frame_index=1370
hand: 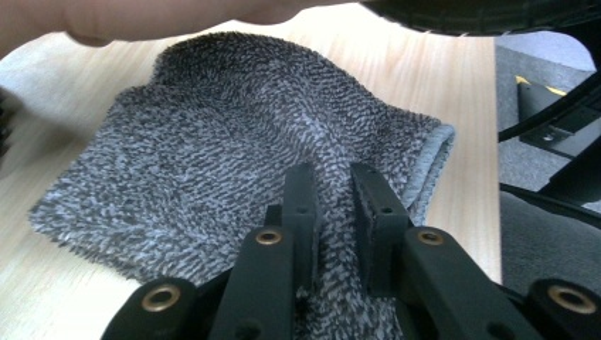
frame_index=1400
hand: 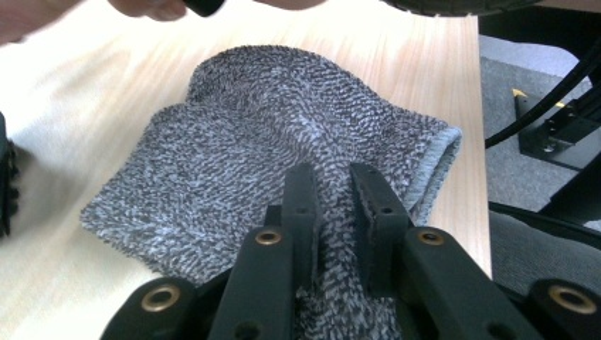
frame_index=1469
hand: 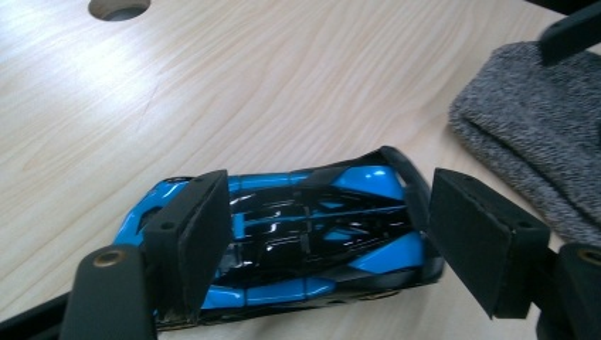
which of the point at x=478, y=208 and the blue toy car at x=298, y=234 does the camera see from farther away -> the blue toy car at x=298, y=234
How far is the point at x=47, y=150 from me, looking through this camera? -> about 7.1 in
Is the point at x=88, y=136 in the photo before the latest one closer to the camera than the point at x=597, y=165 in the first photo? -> yes
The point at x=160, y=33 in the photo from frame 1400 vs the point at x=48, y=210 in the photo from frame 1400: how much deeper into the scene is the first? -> about 2.9 in
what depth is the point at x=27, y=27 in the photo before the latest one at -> about 3.3 in
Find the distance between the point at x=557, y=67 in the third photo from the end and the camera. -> about 47.2 in
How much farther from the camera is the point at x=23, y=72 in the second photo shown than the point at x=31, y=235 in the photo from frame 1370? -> 2.6 in
